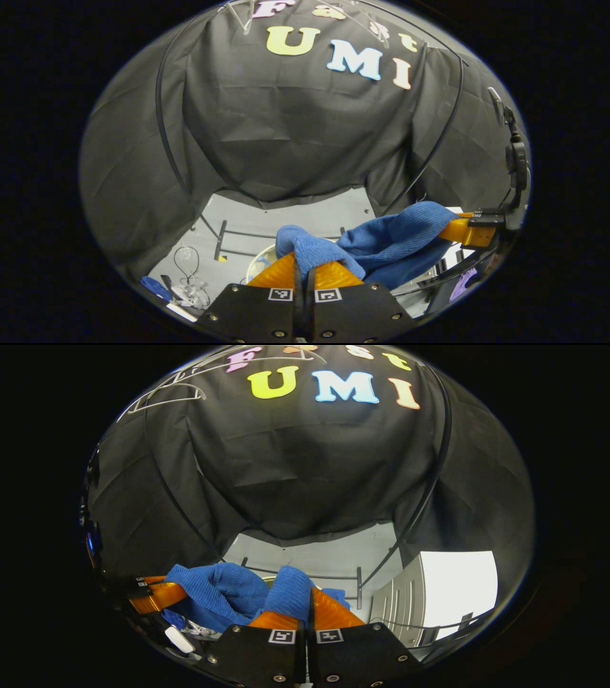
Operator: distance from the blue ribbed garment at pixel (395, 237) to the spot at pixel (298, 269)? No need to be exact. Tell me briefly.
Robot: Close to 13 centimeters.
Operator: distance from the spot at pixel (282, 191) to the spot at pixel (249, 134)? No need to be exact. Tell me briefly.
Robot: Close to 60 centimeters.
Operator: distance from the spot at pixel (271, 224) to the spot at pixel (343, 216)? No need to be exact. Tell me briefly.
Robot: Close to 66 centimeters.
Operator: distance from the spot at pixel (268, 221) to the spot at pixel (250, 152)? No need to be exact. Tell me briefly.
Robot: Close to 60 centimeters.
